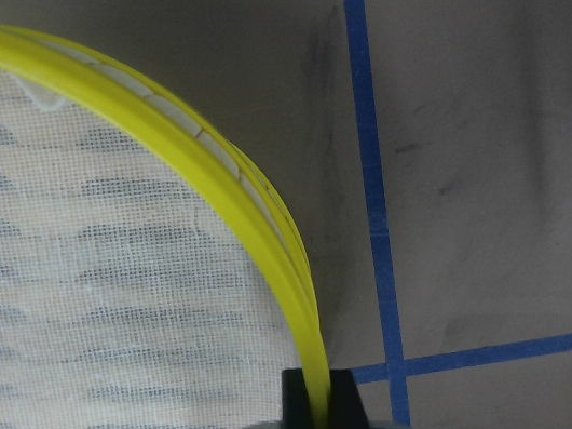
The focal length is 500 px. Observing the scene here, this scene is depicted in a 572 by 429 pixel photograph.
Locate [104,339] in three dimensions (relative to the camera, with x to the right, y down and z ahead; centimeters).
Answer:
(-6.3, 4.3, 17.1)

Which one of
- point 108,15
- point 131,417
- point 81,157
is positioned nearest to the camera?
point 81,157

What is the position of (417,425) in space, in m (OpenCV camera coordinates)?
(0.074, 0.119, 0.282)

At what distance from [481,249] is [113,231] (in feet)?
0.632

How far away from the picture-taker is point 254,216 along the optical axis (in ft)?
0.394

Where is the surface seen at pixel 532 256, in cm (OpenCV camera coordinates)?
(13.3, 2.3, 26.9)

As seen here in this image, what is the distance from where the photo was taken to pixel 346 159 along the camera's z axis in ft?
0.839

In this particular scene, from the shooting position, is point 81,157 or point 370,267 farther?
point 370,267

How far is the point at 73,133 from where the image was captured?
150 millimetres

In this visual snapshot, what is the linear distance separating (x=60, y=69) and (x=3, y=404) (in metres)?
0.132

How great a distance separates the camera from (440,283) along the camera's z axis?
269 mm

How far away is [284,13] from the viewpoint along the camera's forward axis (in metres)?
0.243

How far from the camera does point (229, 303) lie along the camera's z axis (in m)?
0.161

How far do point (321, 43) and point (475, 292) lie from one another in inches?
6.08

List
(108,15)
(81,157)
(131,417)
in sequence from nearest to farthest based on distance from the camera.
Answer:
(81,157) → (131,417) → (108,15)

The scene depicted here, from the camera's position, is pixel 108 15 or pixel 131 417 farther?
pixel 108 15

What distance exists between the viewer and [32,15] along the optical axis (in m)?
0.238

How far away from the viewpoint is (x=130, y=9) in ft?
0.785

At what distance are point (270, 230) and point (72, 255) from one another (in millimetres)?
79

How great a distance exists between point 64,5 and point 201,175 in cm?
17.6

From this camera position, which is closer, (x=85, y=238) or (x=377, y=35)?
(x=85, y=238)

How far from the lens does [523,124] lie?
25.7 centimetres

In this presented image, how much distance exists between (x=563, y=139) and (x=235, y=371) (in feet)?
0.680
